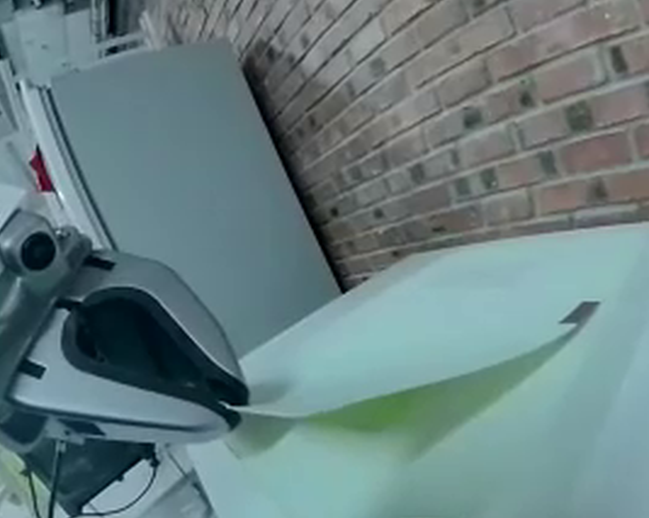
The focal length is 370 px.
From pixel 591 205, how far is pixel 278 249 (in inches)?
30.94

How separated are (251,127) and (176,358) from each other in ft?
3.219

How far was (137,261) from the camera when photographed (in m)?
0.200

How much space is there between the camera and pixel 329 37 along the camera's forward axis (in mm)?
836

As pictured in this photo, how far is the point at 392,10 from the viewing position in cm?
66.6

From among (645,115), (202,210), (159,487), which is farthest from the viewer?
(159,487)

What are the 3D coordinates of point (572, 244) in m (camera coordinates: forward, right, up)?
(0.460, 0.356, 0.036)

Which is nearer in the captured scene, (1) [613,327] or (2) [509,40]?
(1) [613,327]

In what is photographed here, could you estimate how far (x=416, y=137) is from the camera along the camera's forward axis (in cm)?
74.8

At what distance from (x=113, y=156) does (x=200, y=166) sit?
21.6 centimetres

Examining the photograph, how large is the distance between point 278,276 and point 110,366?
0.887 metres

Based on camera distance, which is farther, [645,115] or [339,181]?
[339,181]

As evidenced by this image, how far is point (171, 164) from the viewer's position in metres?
0.946

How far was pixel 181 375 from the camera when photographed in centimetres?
19.3

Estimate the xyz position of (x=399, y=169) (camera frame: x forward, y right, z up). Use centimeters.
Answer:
(82.5, 16.4, 20.7)

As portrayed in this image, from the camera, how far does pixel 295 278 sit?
1.065 meters

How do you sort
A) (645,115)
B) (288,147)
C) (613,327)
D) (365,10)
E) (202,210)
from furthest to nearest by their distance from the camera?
(288,147) > (202,210) > (365,10) > (645,115) > (613,327)

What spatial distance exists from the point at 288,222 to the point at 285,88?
38.1cm

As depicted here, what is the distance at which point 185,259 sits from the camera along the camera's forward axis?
0.932 meters

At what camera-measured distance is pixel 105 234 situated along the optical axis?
855 mm

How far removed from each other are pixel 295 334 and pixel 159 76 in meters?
0.788

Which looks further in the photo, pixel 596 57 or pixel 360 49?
pixel 360 49

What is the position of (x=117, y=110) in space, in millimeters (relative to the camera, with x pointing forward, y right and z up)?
(896, -518, 378)
